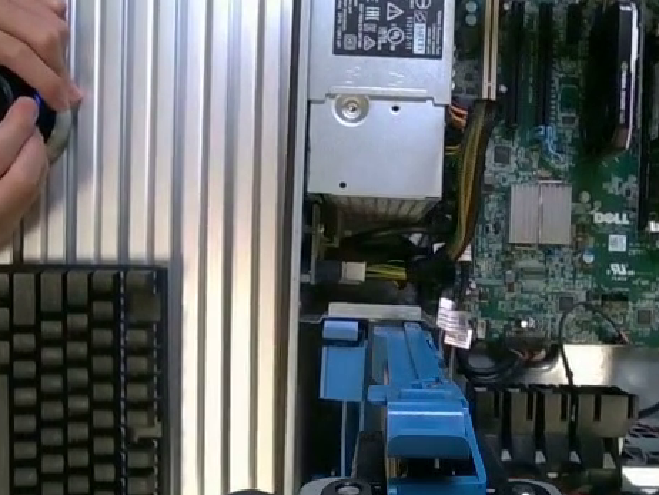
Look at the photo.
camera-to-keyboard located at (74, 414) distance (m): 0.411
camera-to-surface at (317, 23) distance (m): 0.266
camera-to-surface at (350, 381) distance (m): 0.270
